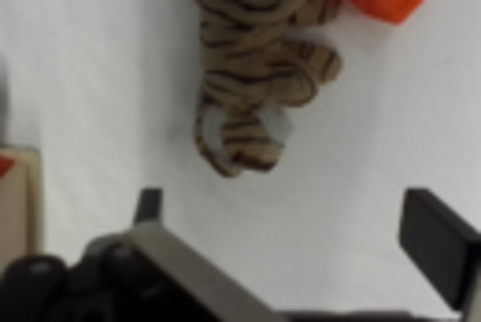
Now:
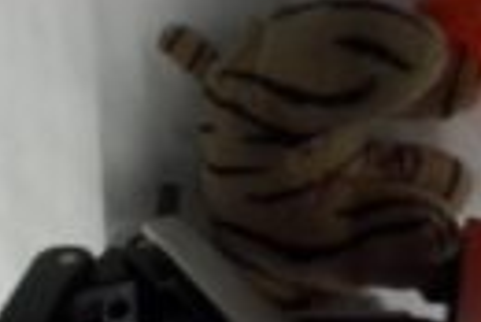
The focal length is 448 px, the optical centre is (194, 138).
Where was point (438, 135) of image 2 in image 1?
[323, 36]
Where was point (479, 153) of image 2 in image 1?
[344, 46]
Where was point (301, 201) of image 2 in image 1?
[242, 54]
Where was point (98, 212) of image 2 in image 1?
[138, 74]
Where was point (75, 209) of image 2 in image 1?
[125, 72]
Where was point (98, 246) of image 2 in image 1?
[137, 93]
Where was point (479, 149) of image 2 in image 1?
[344, 44]
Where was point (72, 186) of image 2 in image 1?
[124, 59]
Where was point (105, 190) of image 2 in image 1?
[142, 61]
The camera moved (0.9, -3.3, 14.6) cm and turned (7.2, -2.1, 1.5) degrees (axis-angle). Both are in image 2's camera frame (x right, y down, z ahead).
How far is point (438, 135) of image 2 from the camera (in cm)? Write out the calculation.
Match in image 1: (323, 36)
Lens distortion: small
With the camera's turn undone = (323, 36) rotated by (-7.2, 2.1, -1.5) degrees = (336, 90)
Parallax in x = 336 - 438 = -102 px
Pixels from centre = 336 - 194 = 142 px
Depth = (focal length * move right - pixels from centre * move ahead) / parallax = (448 * 0.9 - 142 * 14.6) / (-102) = (403.2 - 2073.2) / (-102) = -1670 / (-102) = 16.4 cm
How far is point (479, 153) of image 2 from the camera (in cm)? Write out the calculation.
Match in image 1: (344, 46)
Lens distortion: small
With the camera's turn undone = (344, 46) rotated by (-7.2, 2.1, -1.5) degrees = (358, 99)
Parallax in x = 358 - 479 = -121 px
Pixels from centre = 358 - 194 = 164 px
Depth = (focal length * move right - pixels from centre * move ahead) / parallax = (448 * 0.9 - 164 * 14.6) / (-121) = (403.2 - 2394.4) / (-121) = -1991.2 / (-121) = 16.5 cm
